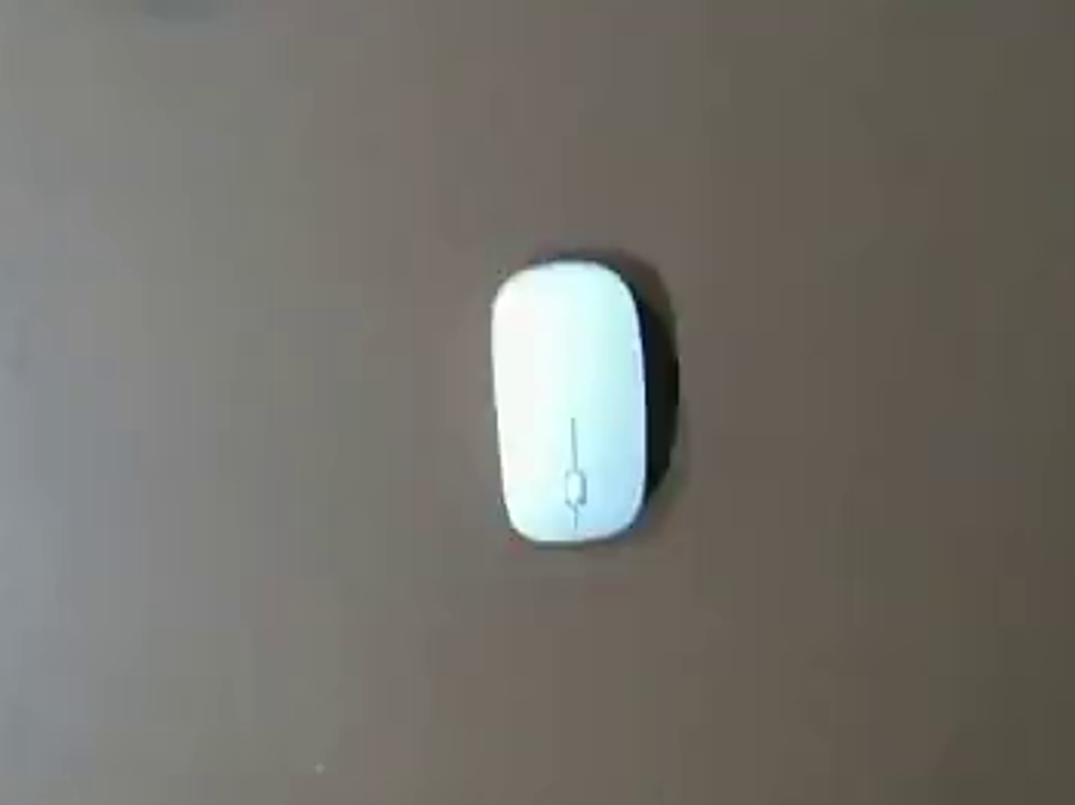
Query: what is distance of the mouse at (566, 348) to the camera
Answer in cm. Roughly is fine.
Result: 46 centimeters
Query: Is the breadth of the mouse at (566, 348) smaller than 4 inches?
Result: yes
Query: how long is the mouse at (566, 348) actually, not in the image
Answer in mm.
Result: 113 millimeters
